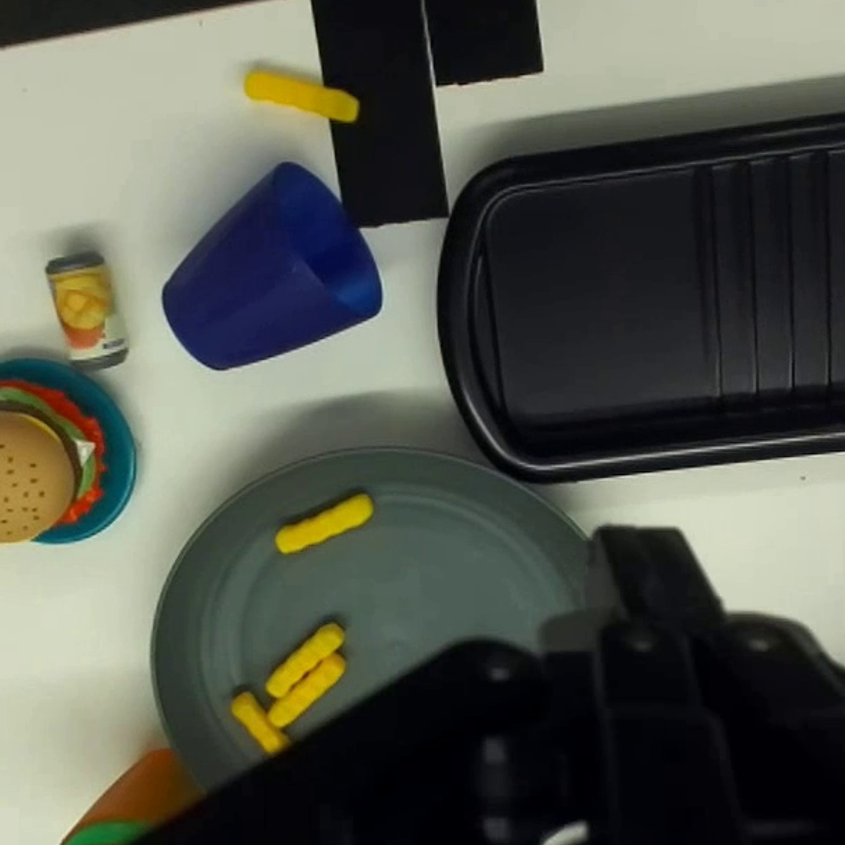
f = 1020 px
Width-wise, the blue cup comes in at 2.6 in.
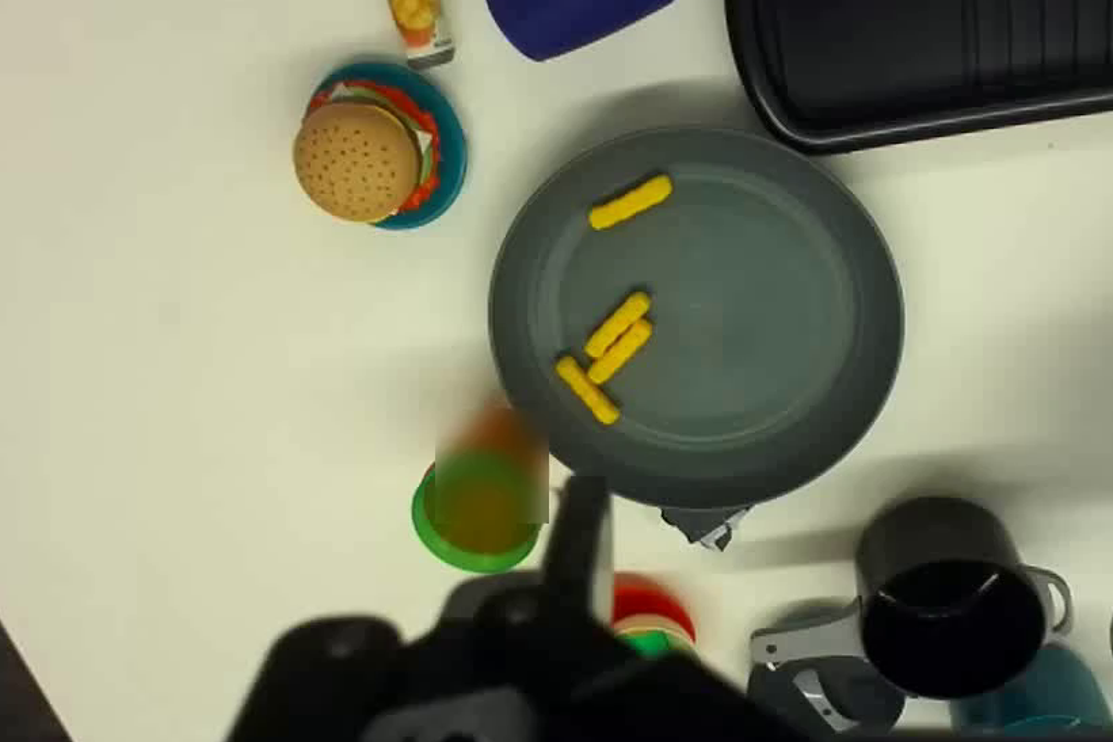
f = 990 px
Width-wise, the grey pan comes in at 9.9 in.
